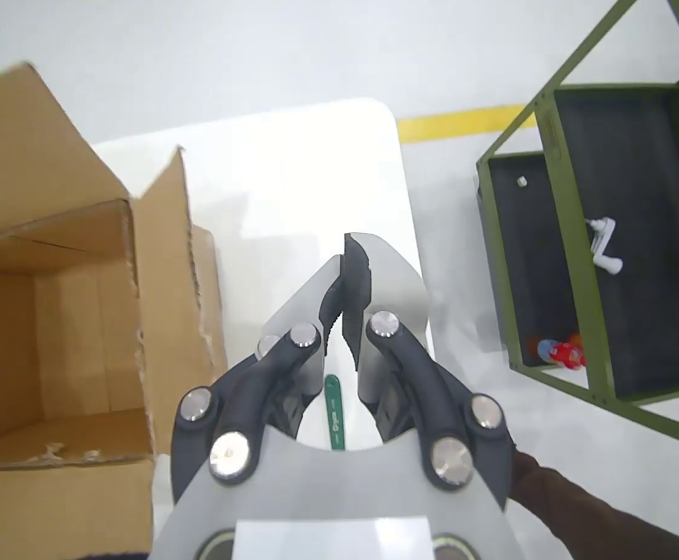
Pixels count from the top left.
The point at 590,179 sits 0.569 m from the camera.
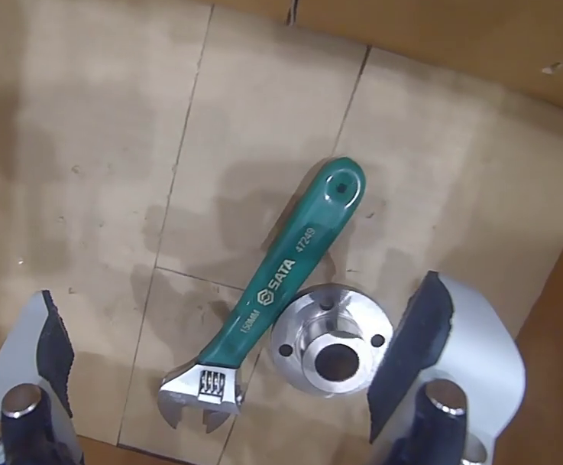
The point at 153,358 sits 0.173 m from the camera.
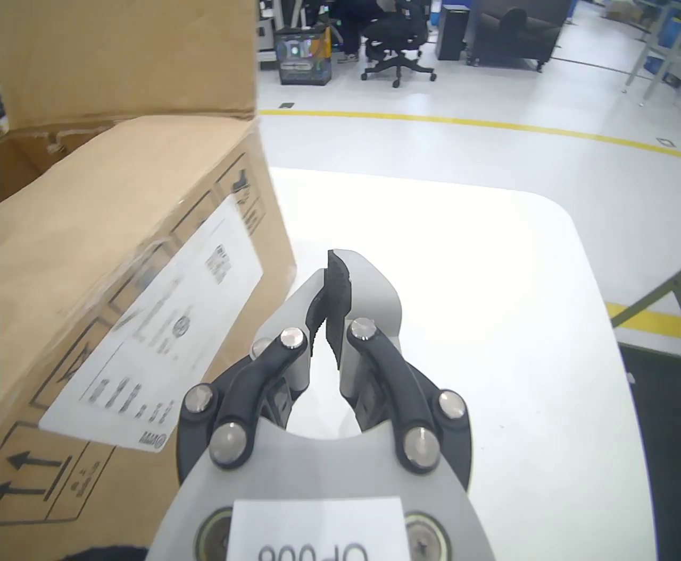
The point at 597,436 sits 0.169 m from the camera.
